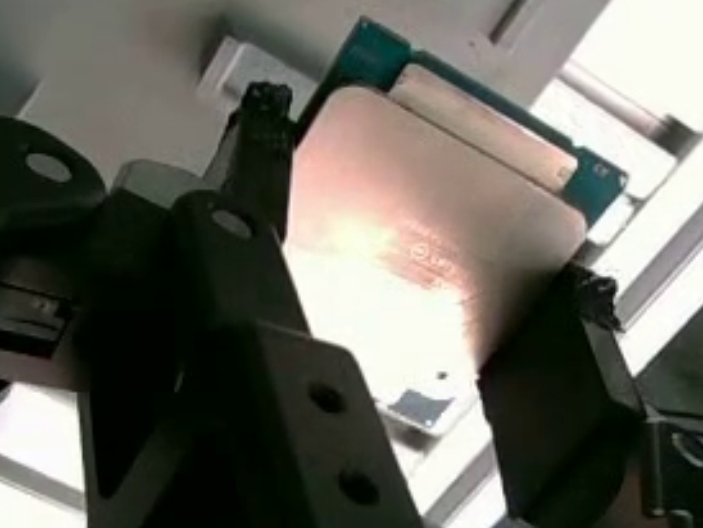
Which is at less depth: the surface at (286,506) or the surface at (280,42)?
surface at (286,506)
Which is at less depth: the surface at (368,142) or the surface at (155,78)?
surface at (368,142)
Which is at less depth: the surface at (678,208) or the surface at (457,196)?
surface at (457,196)
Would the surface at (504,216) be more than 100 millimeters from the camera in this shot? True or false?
True.
